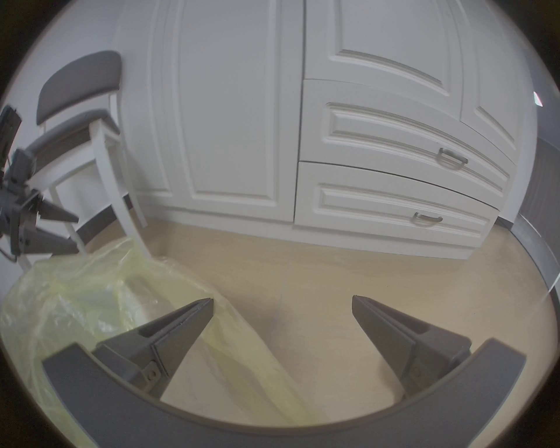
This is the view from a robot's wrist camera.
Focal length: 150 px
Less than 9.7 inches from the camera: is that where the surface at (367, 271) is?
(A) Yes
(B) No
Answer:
B
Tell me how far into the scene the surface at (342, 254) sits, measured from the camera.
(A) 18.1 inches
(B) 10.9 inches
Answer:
A
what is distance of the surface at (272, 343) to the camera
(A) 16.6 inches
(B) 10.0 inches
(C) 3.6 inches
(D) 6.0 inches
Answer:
B
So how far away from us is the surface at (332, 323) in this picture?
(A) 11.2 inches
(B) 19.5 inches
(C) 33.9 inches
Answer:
A
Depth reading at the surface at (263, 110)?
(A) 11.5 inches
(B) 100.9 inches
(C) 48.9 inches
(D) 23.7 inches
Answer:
A
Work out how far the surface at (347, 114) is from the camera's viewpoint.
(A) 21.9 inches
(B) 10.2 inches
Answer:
B
